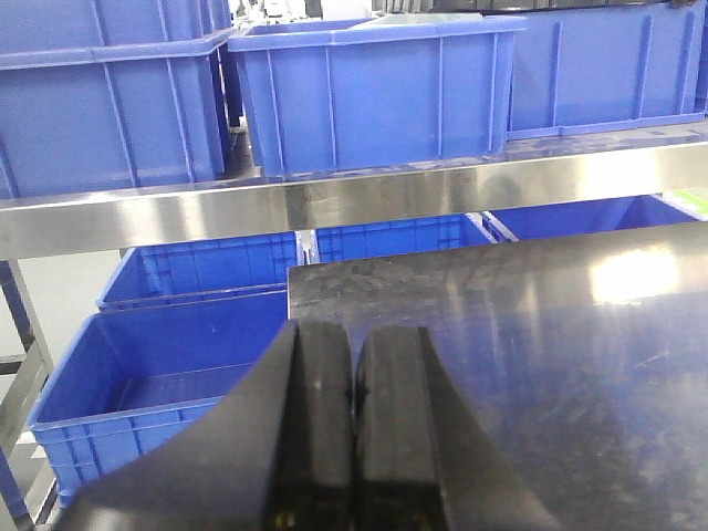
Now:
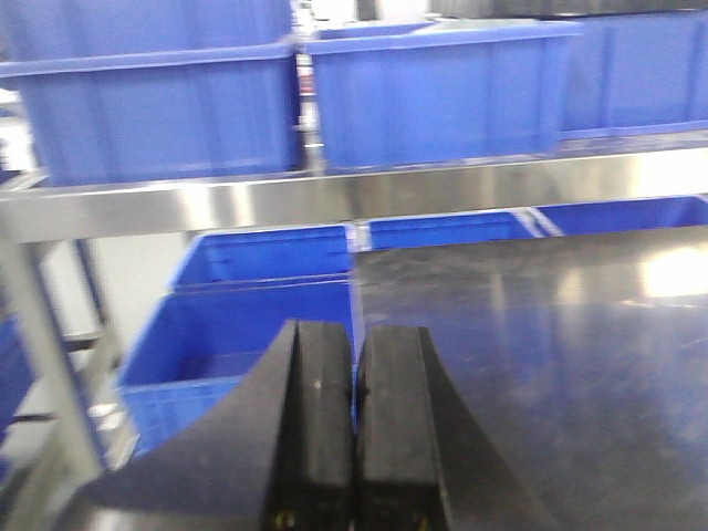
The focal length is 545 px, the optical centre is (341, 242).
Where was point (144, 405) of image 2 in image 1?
[66, 441]
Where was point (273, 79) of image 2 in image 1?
[200, 78]
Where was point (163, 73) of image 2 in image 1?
[68, 72]
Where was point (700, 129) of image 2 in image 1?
[645, 127]
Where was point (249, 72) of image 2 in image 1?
[169, 70]
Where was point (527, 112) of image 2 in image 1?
[472, 112]
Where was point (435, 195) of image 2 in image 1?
[380, 202]
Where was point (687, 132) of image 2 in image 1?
[632, 130]
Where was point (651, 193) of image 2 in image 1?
[601, 195]
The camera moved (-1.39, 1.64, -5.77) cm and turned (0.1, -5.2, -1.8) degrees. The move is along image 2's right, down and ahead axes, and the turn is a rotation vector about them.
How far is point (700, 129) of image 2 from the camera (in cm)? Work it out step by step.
In image 1: (645, 127)
Lens distortion: small
Without the rotation = (645, 127) rotated by (-0.1, 5.2, 1.8) degrees = (717, 132)
Parallax in x = 717 - 700 = 17 px
Pixels from centre = 717 - 341 = 376 px
Depth = (focal length * move right - pixels from centre * move ahead) / parallax = (545 * (-1.39) - 376 * (-5.77)) / 17 = (-757.55 - (-2169.52)) / 17 = 1411.97 / 17 = 83.1 cm
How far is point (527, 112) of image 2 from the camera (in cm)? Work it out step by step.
In image 1: (472, 112)
Lens distortion: small
Without the rotation = (472, 112) rotated by (-0.1, 5.2, 1.8) degrees = (530, 115)
Parallax in x = 530 - 527 = 3 px, too small to triangulate
Depth ~ 72.2 cm
